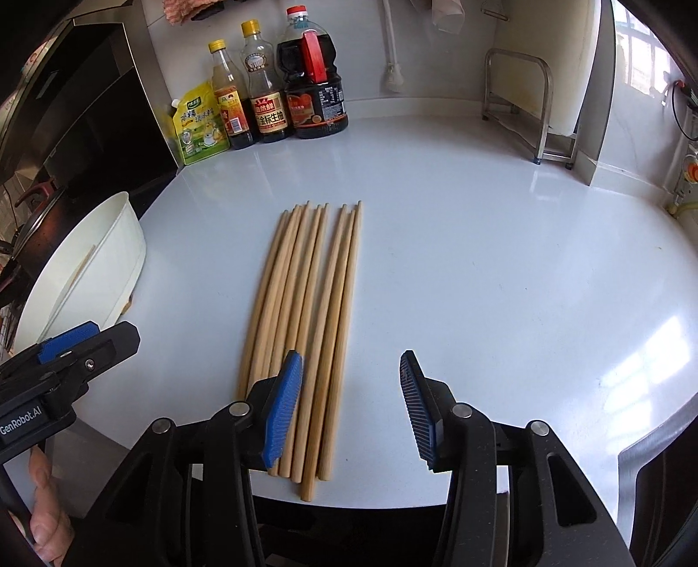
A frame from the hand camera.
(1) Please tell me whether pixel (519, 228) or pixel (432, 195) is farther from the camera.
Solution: Pixel (432, 195).
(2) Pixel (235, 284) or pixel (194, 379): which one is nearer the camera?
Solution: Pixel (194, 379) is closer.
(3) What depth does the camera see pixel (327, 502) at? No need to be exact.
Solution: Looks like 12 centimetres.
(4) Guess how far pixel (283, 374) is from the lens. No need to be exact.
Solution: It's roughly 10 centimetres from the lens.
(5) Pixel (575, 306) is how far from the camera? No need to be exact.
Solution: Somewhere near 16 centimetres.
